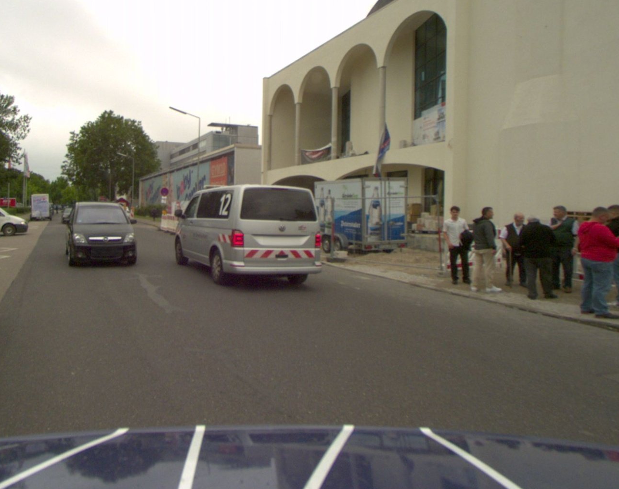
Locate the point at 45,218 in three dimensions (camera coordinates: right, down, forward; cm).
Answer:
(-2475, -222, 3654)

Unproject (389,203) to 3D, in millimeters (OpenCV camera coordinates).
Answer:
(1962, -1129, 12615)

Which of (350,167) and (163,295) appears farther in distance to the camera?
(350,167)

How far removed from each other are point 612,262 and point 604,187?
29.5ft

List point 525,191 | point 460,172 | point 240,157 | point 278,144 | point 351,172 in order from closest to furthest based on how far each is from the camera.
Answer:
point 525,191 < point 460,172 < point 351,172 < point 278,144 < point 240,157

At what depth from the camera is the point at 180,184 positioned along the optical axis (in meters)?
56.2

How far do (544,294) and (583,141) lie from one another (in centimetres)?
879

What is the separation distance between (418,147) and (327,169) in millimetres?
5787

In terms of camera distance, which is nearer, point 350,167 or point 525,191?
point 525,191

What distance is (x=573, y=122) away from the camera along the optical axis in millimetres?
16284

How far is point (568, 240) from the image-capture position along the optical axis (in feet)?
33.5

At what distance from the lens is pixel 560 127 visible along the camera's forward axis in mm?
16359

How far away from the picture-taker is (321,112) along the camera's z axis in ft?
118

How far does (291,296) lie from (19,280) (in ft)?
19.4

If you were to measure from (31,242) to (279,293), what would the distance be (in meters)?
14.0

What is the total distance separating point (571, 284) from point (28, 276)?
11469 millimetres

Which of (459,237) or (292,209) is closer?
(292,209)

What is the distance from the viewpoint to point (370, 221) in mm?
14928

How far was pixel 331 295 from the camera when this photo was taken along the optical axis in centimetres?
911

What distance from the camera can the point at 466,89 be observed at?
763 inches

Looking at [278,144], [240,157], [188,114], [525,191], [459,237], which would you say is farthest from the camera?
[240,157]

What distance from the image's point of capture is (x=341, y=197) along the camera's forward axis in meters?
15.8

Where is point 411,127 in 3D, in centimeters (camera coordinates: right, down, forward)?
(493, -614, 2441)
